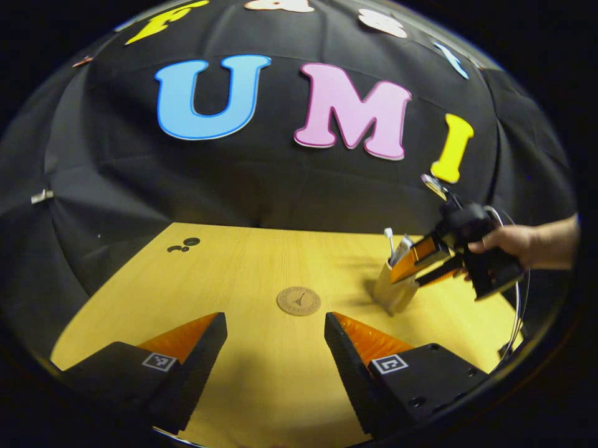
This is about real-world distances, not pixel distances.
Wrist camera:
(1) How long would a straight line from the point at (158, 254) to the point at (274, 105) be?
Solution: Approx. 55 cm.
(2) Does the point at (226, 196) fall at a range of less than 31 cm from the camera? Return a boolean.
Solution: False
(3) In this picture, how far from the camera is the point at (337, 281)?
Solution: Approx. 45 cm.
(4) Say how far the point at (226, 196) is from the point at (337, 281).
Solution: Approx. 43 cm.
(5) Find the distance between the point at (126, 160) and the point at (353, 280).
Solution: Approx. 79 cm.
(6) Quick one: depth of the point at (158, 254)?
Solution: Approx. 43 cm.
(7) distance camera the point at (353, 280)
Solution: Approx. 46 cm.
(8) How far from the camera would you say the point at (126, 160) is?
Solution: Approx. 43 cm.
